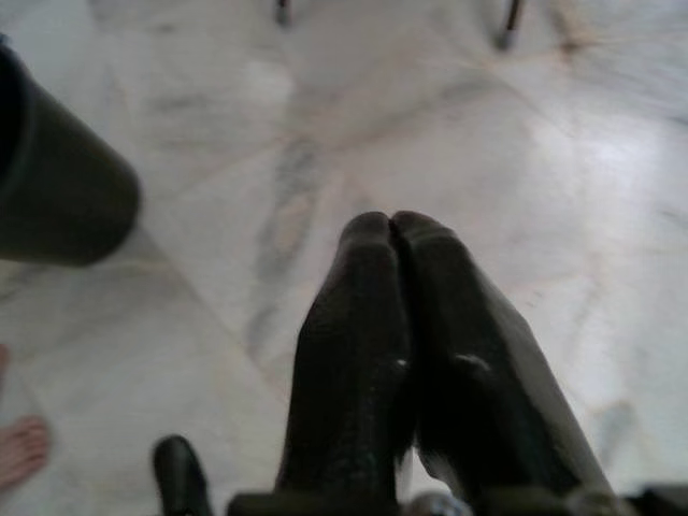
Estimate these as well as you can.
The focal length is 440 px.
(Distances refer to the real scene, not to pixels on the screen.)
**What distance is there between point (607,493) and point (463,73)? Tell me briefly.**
The 3D distance between point (607,493) and point (463,73) comes to 0.806 meters.

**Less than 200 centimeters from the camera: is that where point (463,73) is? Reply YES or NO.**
YES

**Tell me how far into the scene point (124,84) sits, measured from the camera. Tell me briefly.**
Point (124,84) appears at a camera distance of 0.846 meters.

